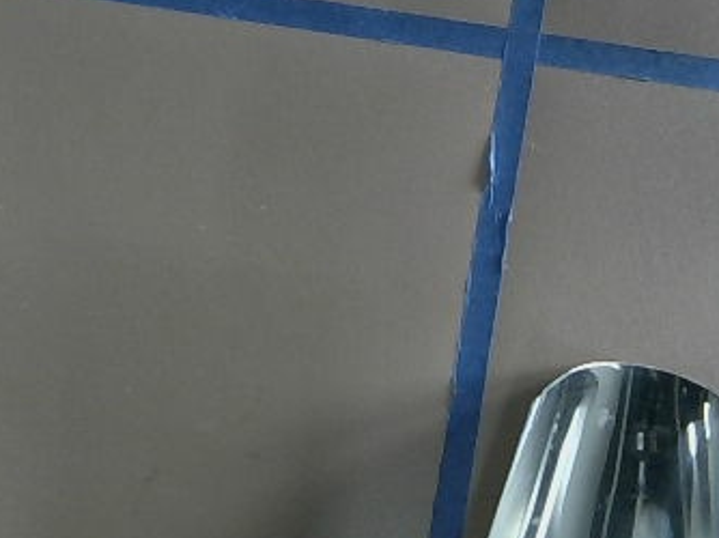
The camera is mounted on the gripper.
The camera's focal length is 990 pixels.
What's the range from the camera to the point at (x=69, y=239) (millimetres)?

315 mm.

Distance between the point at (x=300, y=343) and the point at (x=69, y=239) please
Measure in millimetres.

79 mm.

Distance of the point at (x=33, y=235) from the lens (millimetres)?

315 mm.

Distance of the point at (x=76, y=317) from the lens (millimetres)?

315 mm.

